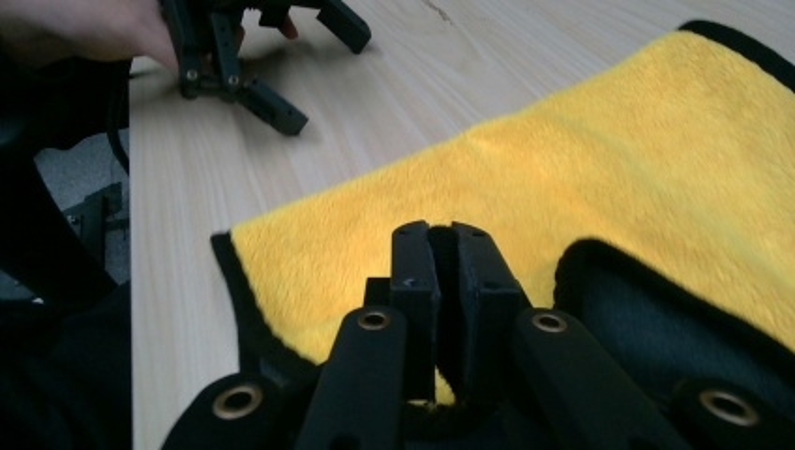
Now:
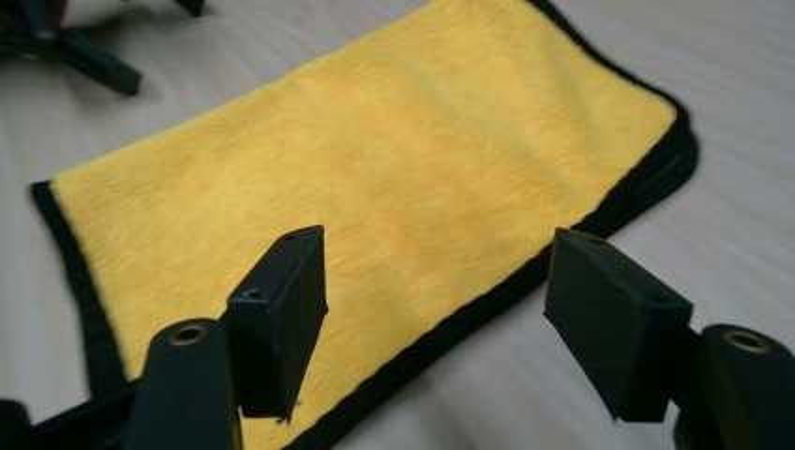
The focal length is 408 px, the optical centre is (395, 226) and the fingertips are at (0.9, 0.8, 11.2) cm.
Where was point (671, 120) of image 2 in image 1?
out of view
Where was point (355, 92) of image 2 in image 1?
[538, 161]
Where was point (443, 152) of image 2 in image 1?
[656, 255]
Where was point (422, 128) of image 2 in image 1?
[626, 219]
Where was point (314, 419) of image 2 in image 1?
out of view
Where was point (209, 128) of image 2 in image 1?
[378, 187]
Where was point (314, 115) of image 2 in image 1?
[490, 183]
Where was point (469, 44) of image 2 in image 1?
[677, 116]
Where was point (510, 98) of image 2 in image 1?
[738, 195]
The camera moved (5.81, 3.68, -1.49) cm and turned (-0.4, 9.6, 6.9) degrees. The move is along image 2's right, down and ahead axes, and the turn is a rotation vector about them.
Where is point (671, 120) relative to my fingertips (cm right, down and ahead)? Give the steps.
Match in image 1: out of view, so can't triangulate
Estimated depth ≈ 21.3 cm
Right of the camera = (x - centre x) · depth / focal length = (671 - 395) · 21.3 / 408 = 14.4 cm
Down from the camera = (y - centre y) · depth / focal length = (120 - 226) · 21.3 / 408 = -5.5 cm
Offset = (right, down, depth) - fingertips = (14.4, -5.5, 21.3) - (0.9, 0.8, 11.2) = (13.5, -6.3, 10.1) cm
Would the fingertips close on that exact spot? no
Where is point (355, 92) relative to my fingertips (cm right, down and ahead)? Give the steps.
Match in image 1: (538, 161)
Lens distortion: small
With the camera's turn undone = (538, 161) rotated by (0.4, -9.6, -6.9) degrees = (457, 149)
Shift in x = 457 - 355 = 102 px
Pixels from centre = 457 - 395 = 62 px
Depth = (focal length · move right - pixels from centre · move ahead) / shift = (408 · 5.81 - 62 · (-1.49)) / 102 = (2370.48 - (-92.38)) / 102 = 2462.86 / 102 = 24.1 cm
Right of the camera = (x - centre x) · depth / focal length = (355 - 395) · 24.1 / 408 = -2.4 cm
Down from the camera = (y - centre y) · depth / focal length = (92 - 226) · 24.1 / 408 = -7.9 cm
Offset = (right, down, depth) - fingertips = (-2.4, -7.9, 24.1) - (0.9, 0.8, 11.2) = (-3.3, -8.7, 12.9) cm
Would the fingertips close on that exact spot? no
